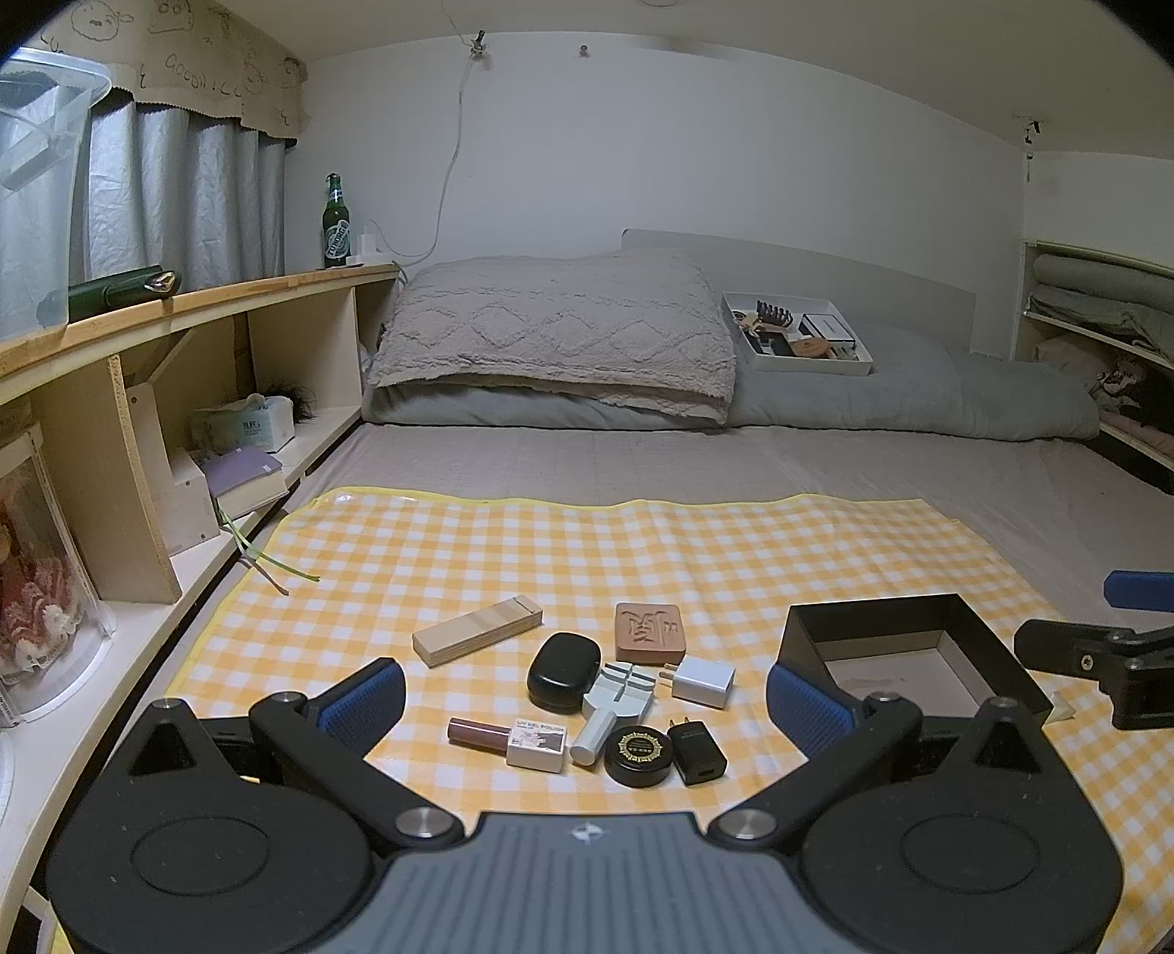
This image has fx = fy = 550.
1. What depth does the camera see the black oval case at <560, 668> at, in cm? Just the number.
43.3
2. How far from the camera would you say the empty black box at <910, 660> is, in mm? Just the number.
469
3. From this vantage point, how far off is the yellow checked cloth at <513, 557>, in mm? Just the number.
631
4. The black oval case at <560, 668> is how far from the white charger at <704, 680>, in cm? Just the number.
11.8
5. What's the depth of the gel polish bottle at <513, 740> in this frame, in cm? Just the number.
36.1
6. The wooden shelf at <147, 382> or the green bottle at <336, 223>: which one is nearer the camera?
wooden shelf
